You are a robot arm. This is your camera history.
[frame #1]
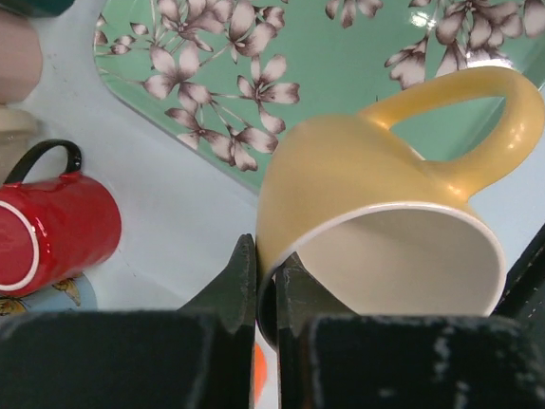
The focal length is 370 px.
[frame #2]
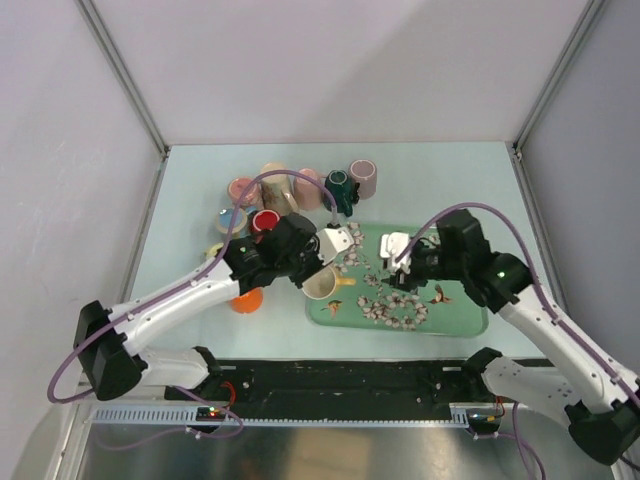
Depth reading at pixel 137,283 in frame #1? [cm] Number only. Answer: 35.0
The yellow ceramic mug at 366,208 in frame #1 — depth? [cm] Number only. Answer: 9.8
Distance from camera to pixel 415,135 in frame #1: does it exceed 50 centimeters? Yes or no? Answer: no
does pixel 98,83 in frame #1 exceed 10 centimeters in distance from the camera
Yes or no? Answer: yes
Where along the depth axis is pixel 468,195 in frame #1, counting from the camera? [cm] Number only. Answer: 11.1
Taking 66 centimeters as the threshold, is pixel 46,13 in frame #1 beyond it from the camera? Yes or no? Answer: no
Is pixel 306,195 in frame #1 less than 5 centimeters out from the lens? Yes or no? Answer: no
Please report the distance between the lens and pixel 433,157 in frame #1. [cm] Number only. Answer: 27.4
